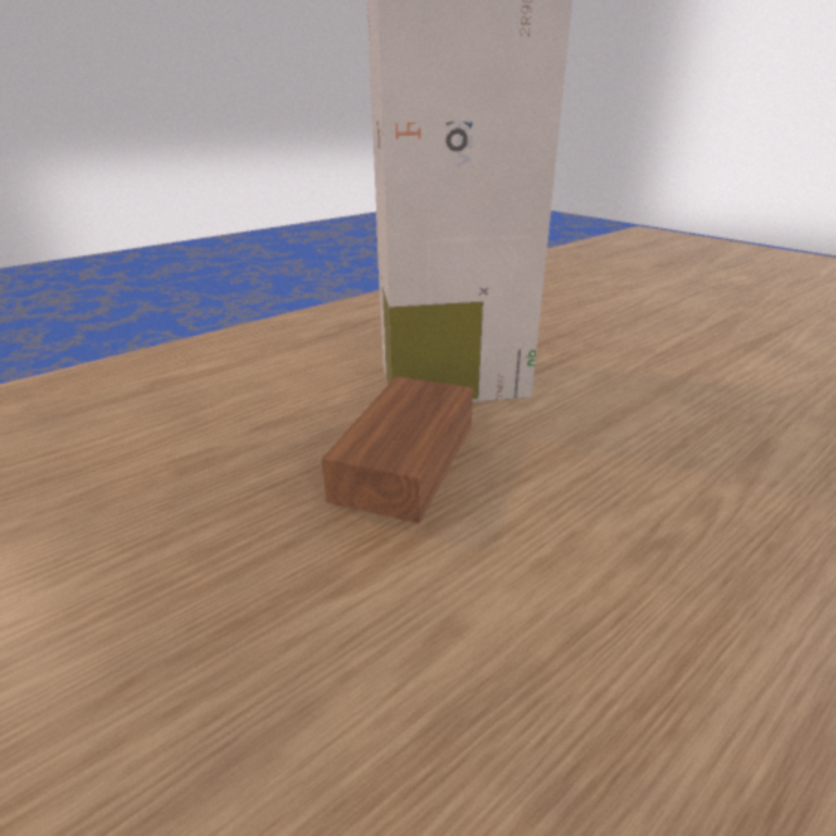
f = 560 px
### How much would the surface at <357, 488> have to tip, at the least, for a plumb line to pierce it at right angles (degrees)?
90

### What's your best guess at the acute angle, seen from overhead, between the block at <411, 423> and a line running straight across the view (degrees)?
70

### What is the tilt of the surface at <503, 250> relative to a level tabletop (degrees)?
90

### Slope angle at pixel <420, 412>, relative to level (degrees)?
0

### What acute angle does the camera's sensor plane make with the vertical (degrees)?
30

